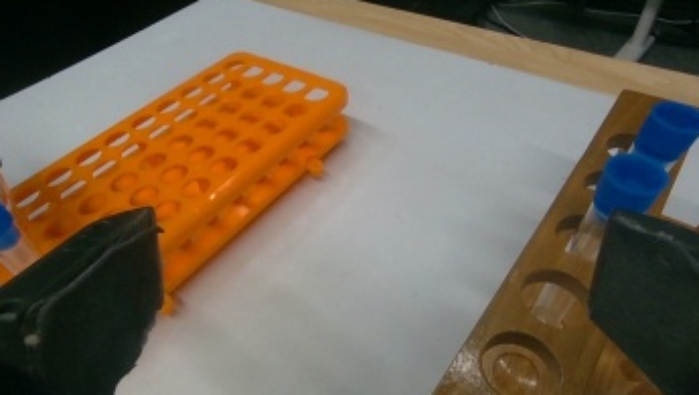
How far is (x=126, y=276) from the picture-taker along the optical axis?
6.9cm

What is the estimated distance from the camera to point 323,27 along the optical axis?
49.7 centimetres

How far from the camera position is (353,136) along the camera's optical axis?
355mm

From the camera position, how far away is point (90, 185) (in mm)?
267

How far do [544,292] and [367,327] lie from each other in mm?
109

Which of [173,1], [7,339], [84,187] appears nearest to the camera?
[7,339]

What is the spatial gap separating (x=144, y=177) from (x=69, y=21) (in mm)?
849

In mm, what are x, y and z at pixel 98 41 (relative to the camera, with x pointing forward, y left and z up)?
(953, 561, 348)

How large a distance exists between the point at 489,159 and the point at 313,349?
0.186 meters

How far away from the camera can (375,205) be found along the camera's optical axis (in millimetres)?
302

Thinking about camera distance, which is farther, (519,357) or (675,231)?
(519,357)

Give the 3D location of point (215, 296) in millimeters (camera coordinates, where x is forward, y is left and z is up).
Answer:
(261, 81, -60)

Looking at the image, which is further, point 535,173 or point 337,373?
point 535,173

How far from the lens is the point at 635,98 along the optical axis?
0.728 feet

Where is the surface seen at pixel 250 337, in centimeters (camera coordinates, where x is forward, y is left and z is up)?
(24.1, 5.5, -7.8)

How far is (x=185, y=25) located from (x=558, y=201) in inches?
19.86

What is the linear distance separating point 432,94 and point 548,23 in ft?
5.308

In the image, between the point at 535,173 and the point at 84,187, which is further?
the point at 535,173

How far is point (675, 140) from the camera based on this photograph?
0.147 metres

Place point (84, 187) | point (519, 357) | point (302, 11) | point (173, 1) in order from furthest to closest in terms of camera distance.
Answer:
point (173, 1)
point (302, 11)
point (84, 187)
point (519, 357)

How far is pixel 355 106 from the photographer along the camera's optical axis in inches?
15.13

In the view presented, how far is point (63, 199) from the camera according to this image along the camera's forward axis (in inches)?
10.29

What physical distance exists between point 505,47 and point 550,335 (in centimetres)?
39.8
